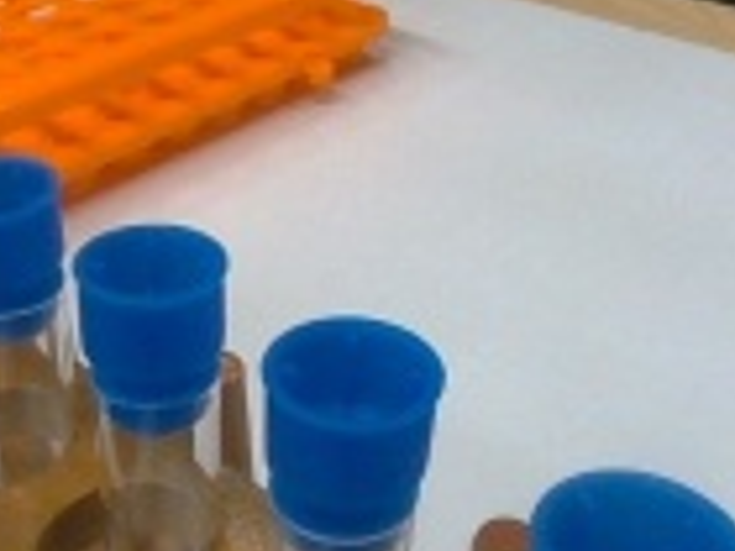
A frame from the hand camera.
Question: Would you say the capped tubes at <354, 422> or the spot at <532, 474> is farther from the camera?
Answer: The spot at <532, 474>

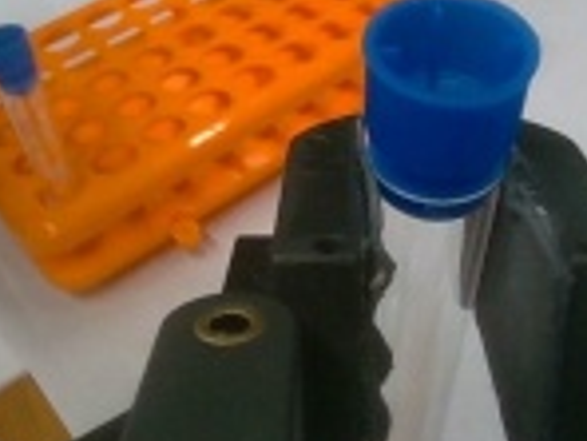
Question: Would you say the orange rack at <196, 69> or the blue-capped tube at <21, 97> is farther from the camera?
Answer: The orange rack

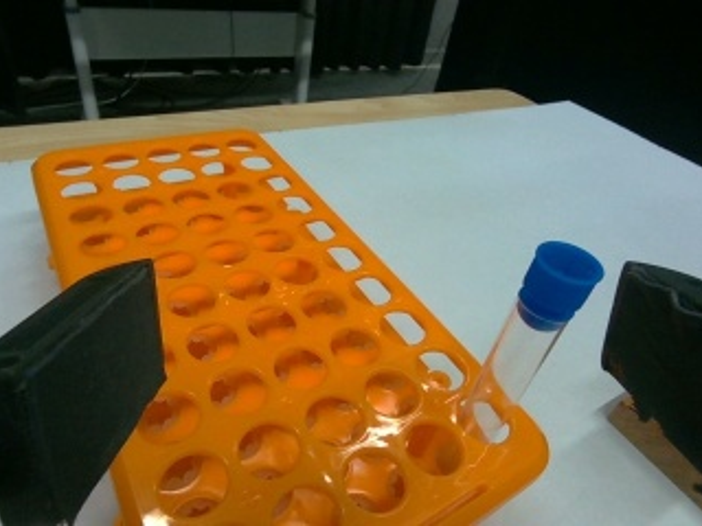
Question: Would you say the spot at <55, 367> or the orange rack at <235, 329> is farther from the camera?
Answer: The orange rack at <235, 329>

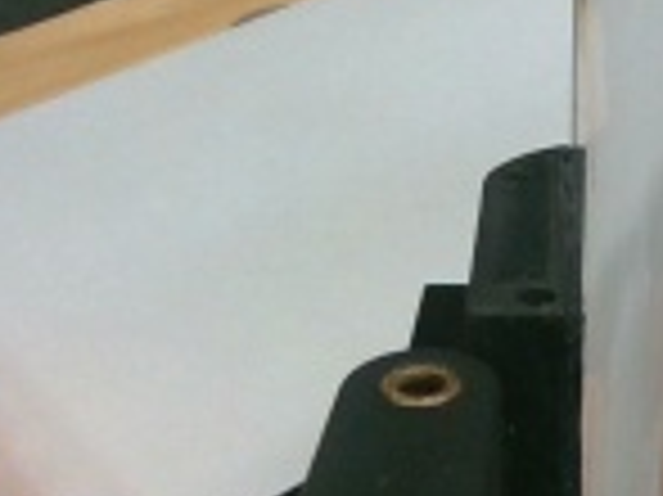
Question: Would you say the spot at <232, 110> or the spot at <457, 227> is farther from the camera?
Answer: The spot at <232, 110>

